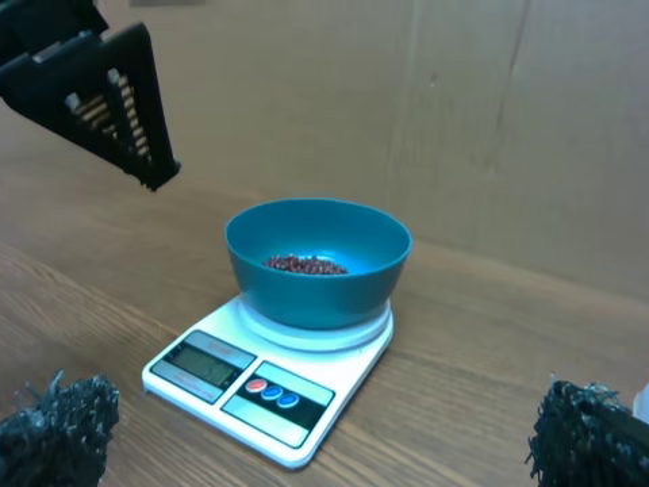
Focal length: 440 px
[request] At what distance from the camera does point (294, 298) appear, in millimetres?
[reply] Around 338 millimetres.
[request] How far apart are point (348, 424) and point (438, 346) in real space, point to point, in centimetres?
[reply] Around 13.5 centimetres.
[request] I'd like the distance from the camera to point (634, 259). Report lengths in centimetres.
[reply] Depth: 52.6 centimetres.
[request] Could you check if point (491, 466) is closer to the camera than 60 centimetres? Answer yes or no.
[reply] Yes
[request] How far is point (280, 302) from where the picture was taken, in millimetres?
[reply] 345 millimetres, roughly.
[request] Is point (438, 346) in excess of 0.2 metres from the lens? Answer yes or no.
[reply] Yes
